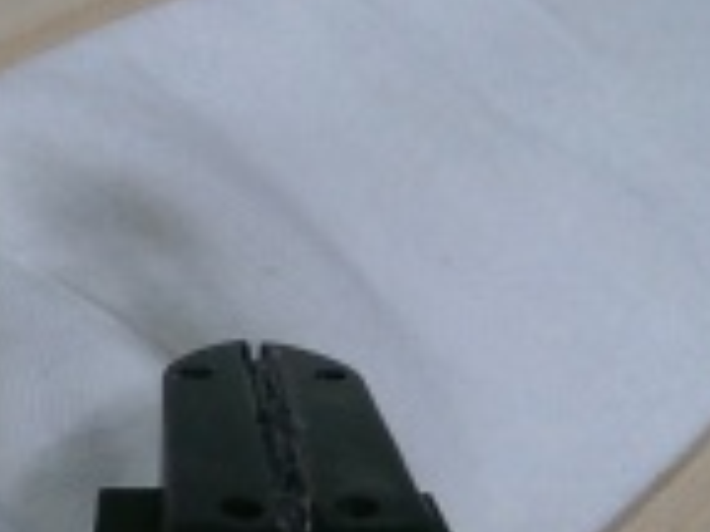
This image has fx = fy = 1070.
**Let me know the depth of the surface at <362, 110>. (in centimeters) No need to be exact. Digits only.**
13

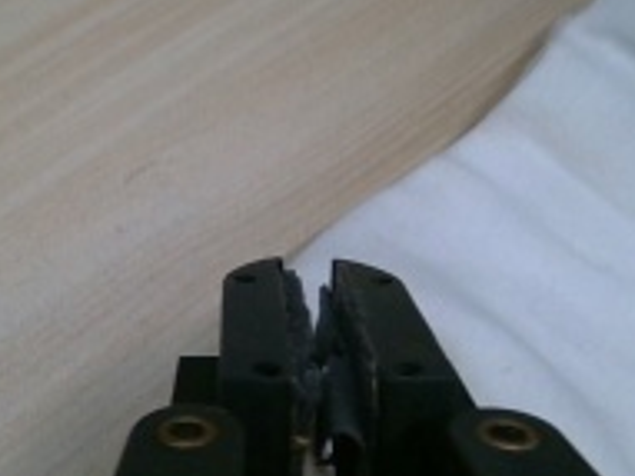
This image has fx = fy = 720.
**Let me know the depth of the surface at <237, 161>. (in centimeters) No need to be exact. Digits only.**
16

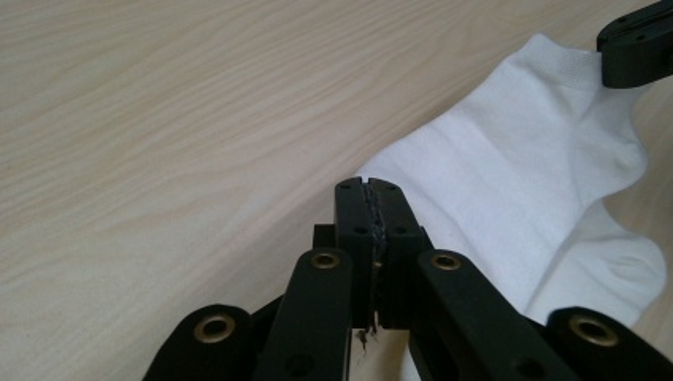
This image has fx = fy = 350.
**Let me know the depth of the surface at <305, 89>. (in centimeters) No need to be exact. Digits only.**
23

